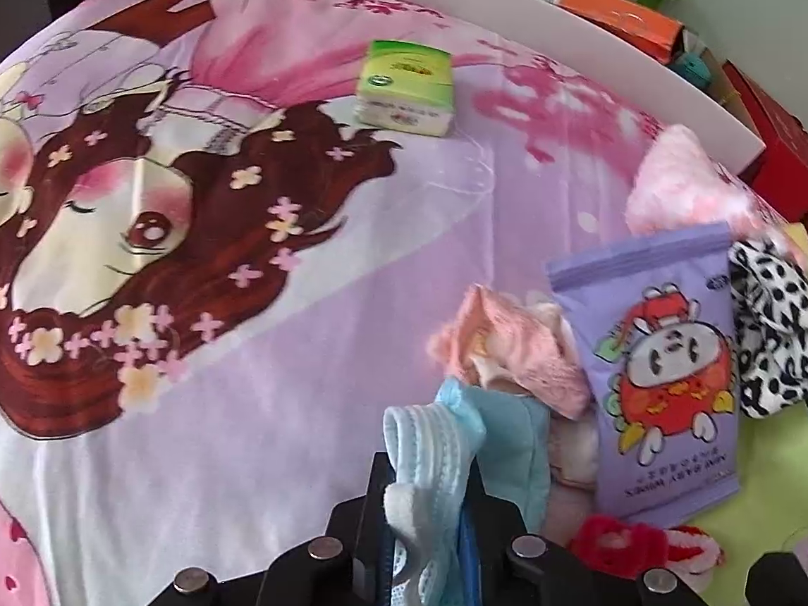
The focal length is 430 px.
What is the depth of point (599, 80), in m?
0.303
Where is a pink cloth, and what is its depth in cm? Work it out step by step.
Position in the image: (500, 345)
Endpoints: (451, 322), (580, 367)
Apparent span = √((580 − 451)² + (367 − 322)²) = 137 px
Physical span ≈ 4.5 cm
Distance from the camera = focal length × physical span ÷ apparent span = 430 × 4.5 ÷ 137 = 14.1 cm
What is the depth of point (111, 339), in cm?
12.4
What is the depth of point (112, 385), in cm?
11.9
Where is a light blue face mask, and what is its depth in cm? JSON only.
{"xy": [434, 441], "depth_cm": 10.6}
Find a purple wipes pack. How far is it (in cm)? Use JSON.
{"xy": [650, 307], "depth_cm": 11.0}
